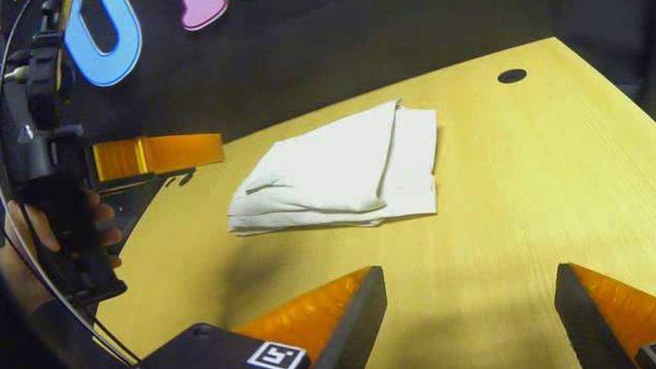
**Work out how far the trousers at (342, 172) is from the camera's viewpoint. [centimetres] Roughly is fine. Digits only.**
48

**Which is closest to the camera between the spot at (299, 259) and the spot at (192, 75)?**
spot at (299, 259)

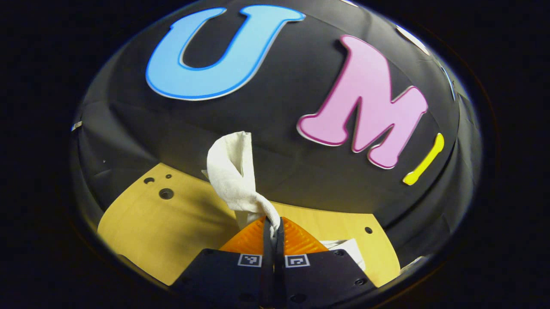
**Work out how far the dark booth wall at (266, 141) is from the camera's viewpoint. [centimetres] Roughly is fine. Digits only.**
29

**Which is closest to the camera between the spot at (367, 167) and the spot at (345, 210)?**
spot at (367, 167)

